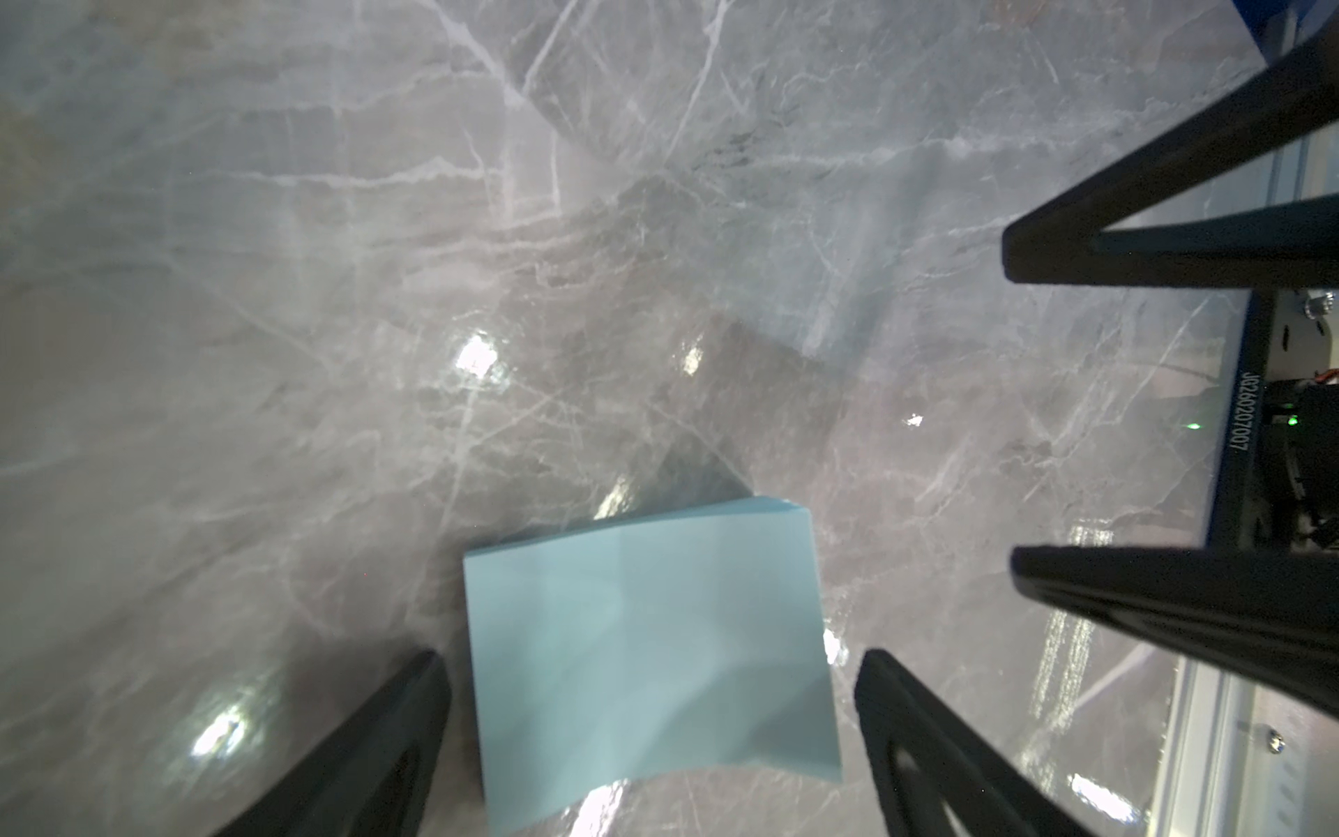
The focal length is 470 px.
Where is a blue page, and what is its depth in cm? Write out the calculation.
Pixel: (639, 614)
Edges: (475, 691), (821, 635)
Size in pixels = √((821 - 475)² + (691 - 635)²) = 351 px
True size ≈ 7.4 cm
Distance = focal length · true size / size in pixels = 470 · 7.4 / 351 = 9.9 cm
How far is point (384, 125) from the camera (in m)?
0.104
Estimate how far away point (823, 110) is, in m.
0.153
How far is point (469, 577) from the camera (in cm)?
9.6
